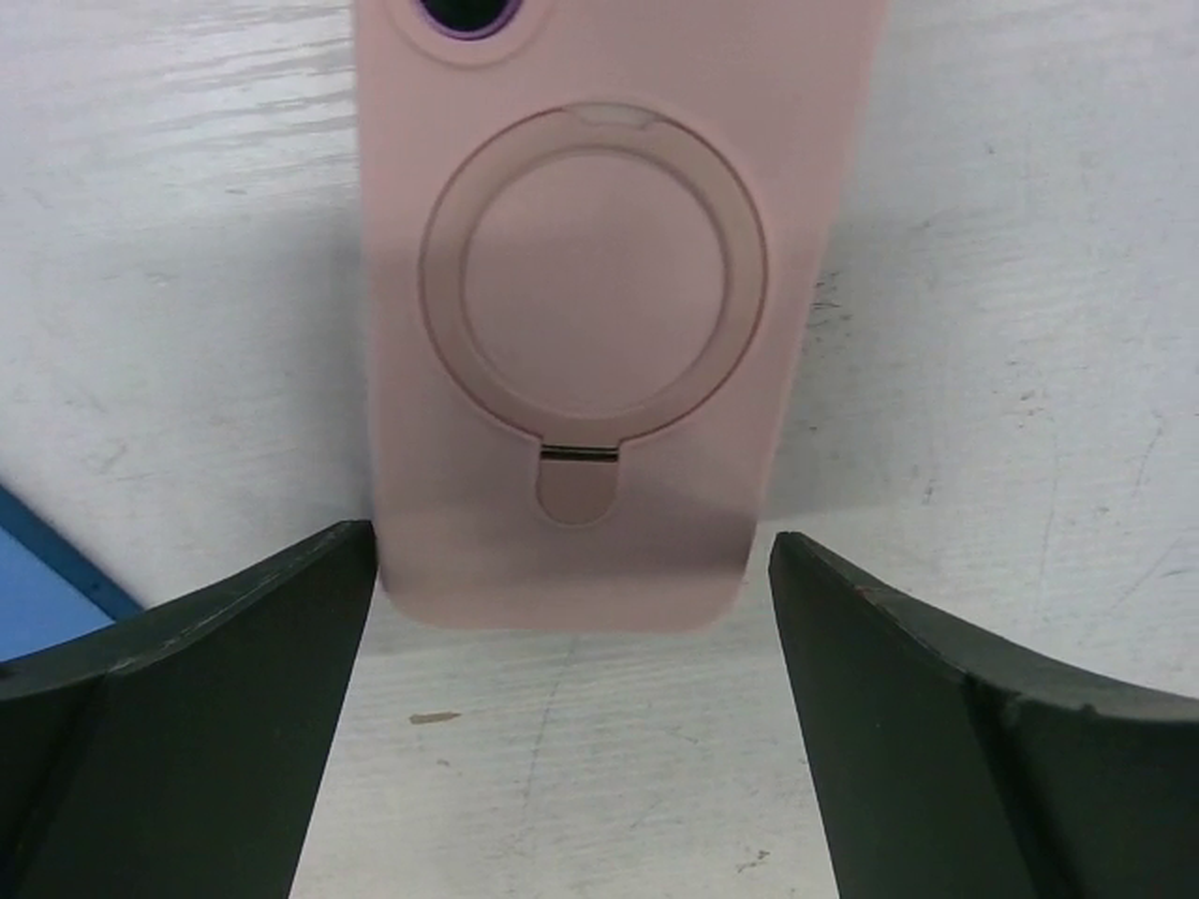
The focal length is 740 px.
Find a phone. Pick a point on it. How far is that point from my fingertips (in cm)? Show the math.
Where the fingertips would meet: at (570, 542), depth ≈ 14.9 cm
Phone: at (602, 178), depth ≈ 11.4 cm
Forward = object depth - fingertip depth = 11.4 - 14.9 = -3.5 cm
Right of the fingertips ≈ 0.6 cm
Down from the fingertips ≈ -6.0 cm
Total distance = √(forward² + right² + down²) = √((-3.5)² + 0.6² + (-6.0)²) = 7.0 cm
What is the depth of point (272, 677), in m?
0.105
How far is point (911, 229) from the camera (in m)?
0.133
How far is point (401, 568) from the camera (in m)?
0.148
